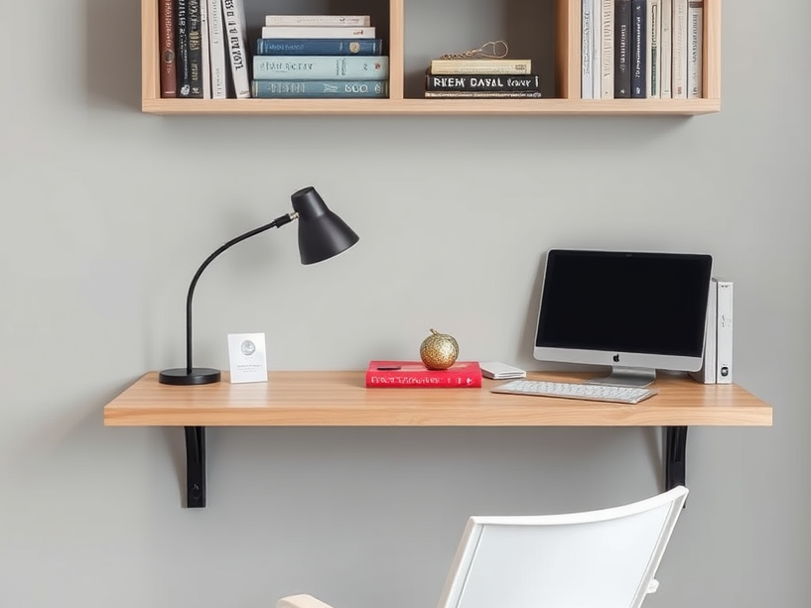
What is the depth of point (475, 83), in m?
2.258
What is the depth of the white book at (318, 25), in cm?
229.1
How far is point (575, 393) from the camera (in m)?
2.197
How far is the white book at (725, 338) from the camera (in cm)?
232.2
